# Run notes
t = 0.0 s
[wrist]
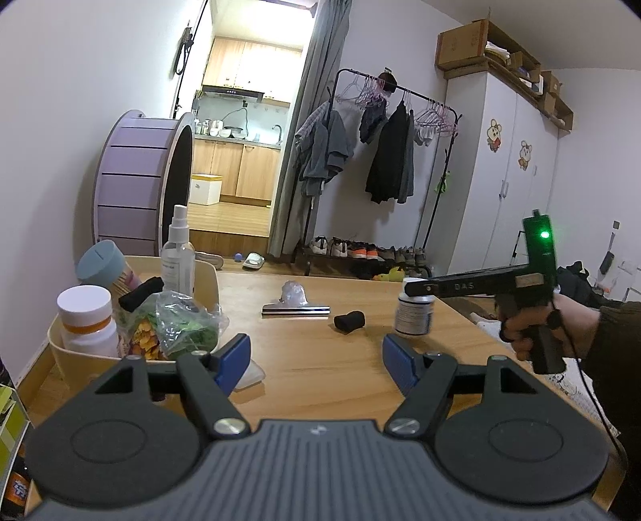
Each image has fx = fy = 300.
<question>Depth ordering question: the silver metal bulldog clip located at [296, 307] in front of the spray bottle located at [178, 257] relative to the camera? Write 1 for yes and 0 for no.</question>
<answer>0</answer>
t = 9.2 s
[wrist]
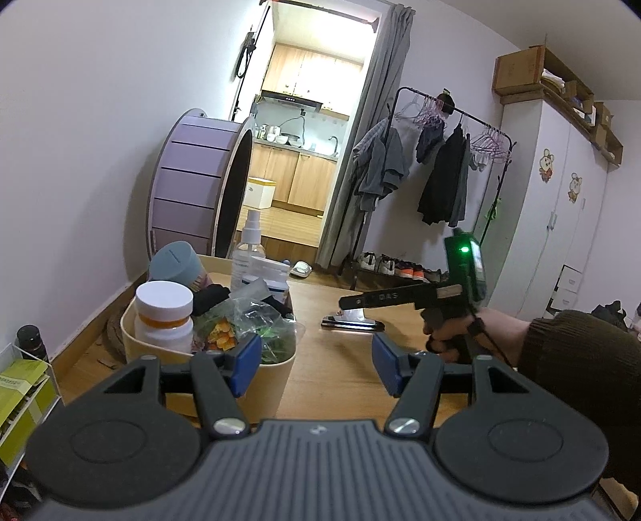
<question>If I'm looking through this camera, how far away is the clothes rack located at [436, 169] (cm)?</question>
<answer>174.5 centimetres</answer>
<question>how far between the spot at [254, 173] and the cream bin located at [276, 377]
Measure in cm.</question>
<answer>358.7 centimetres</answer>
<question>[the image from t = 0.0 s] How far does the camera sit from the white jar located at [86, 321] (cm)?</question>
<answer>14.8 centimetres</answer>
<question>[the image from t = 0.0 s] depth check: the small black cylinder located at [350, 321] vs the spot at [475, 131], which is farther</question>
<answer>the spot at [475, 131]</answer>
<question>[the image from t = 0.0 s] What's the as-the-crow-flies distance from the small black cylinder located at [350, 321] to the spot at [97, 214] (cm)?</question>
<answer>98.0 centimetres</answer>
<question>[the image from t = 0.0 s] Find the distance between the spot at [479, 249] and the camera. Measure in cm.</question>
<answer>213.9 centimetres</answer>
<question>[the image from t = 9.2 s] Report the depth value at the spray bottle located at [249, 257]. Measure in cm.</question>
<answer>30.6 centimetres</answer>
